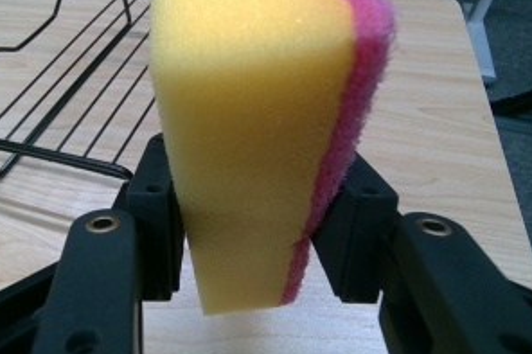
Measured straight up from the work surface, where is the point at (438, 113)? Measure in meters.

0.000 meters

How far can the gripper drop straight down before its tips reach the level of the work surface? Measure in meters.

0.101 meters

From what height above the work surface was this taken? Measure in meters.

0.189 meters

